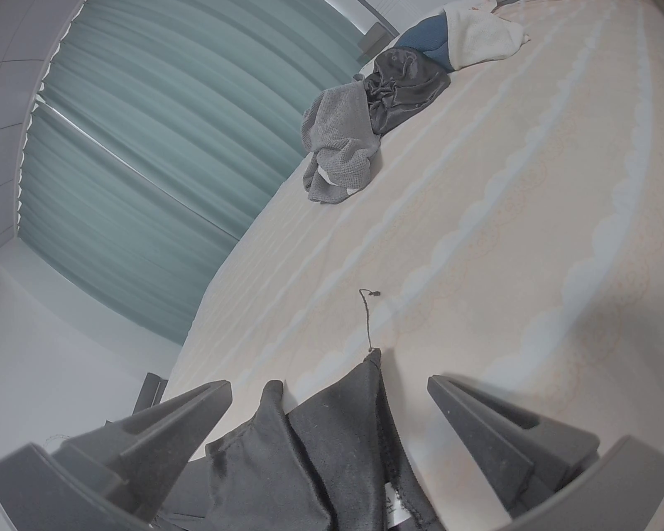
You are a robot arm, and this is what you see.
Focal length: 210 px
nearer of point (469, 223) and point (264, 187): Point (469, 223).
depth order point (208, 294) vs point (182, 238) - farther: Point (182, 238).
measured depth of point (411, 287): 132 mm.
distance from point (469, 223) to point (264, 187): 1504 mm.
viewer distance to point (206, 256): 1591 mm.
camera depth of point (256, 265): 498 mm.
